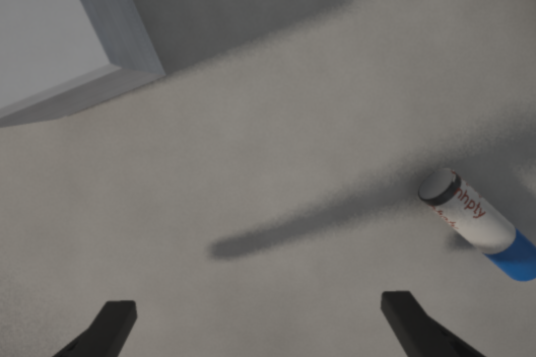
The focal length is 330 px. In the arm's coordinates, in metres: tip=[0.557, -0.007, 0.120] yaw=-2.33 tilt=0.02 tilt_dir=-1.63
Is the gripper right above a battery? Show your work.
Battery: at (482, 225)
Where the gripper would land: (258, 271)
Error right in the image ≈ 0.075 m
Error up in the image ≈ 0.023 m
Image right, in the arm's axes = (cos(yaw), sin(yaw)) = (cos(-2.33), sin(-2.33)) = (-0.688, -0.725)
Image up, in the arm's axes = (-sin(yaw), cos(yaw)) = (0.725, -0.688)
Move = error right × image right + error up × image up = 0.075 × (-0.688, -0.725) + 0.023 × (0.725, -0.688) = (-0.035, -0.070) m
Goal = tip + move = (0.557, -0.007) + (-0.035, -0.070) = (0.522, -0.077) m
Length of the move = √((-0.035)² + (-0.070)²) = 0.078 m
Lined up (within 0.02 m)? 0.078 ≥ 0.02, so no
